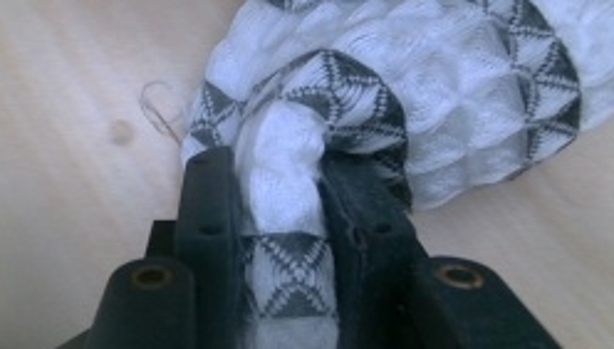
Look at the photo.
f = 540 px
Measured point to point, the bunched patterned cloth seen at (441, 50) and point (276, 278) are 1.6 inches apart.
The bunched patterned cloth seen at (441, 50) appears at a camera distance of 3.2 inches.
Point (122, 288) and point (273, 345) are 0.9 inches apart.
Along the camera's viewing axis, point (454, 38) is 3.2 inches out.
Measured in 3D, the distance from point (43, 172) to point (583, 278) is 5.1 inches.
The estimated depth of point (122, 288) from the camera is 2.5 inches.
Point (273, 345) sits 2.9 inches from the camera.
